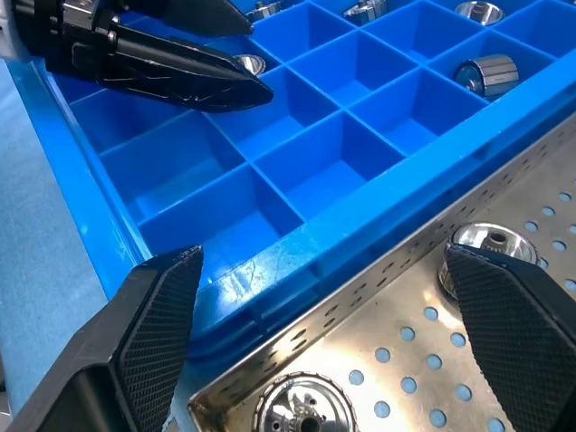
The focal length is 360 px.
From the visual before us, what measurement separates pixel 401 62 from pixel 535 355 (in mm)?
179

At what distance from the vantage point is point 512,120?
0.143m

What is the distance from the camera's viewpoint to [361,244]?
13.1 cm

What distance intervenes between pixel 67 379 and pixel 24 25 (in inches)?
5.65

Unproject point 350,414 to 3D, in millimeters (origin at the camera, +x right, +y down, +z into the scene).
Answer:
(22, 69, 125)

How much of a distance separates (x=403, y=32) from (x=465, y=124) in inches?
5.25

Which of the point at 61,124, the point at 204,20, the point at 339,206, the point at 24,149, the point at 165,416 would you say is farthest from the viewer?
the point at 24,149

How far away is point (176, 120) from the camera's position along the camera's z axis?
0.580ft

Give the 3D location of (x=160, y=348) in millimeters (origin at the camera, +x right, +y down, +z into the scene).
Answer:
(-25, 26, 71)

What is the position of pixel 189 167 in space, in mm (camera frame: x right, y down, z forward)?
(-56, -28, 206)

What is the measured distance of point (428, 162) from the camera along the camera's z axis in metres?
0.131

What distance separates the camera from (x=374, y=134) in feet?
0.555

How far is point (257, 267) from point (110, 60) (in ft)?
0.350

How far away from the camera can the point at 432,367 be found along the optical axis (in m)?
0.152

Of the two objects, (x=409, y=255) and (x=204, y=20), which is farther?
(x=204, y=20)

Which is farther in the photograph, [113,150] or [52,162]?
[113,150]

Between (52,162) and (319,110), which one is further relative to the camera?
(319,110)

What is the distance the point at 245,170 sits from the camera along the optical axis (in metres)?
0.161

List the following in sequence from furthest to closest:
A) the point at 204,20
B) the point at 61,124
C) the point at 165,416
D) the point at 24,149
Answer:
the point at 24,149
the point at 204,20
the point at 61,124
the point at 165,416

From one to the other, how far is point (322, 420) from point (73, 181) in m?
0.122

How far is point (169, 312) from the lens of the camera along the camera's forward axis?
7.5cm

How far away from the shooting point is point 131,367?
60mm
